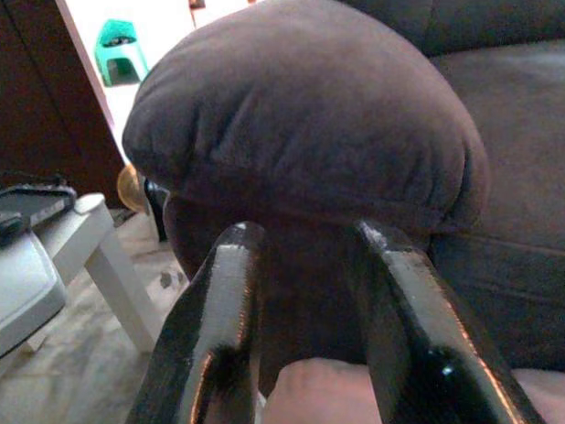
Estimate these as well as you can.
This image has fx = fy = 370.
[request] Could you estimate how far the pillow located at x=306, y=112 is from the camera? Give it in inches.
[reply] 8.5
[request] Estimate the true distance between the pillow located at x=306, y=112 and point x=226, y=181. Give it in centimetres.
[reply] 6.6
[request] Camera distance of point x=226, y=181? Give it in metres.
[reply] 0.236
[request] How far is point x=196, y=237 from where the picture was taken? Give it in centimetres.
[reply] 30.8
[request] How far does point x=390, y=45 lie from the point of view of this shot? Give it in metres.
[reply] 0.274
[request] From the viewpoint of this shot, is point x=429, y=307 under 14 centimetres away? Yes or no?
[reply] Yes.
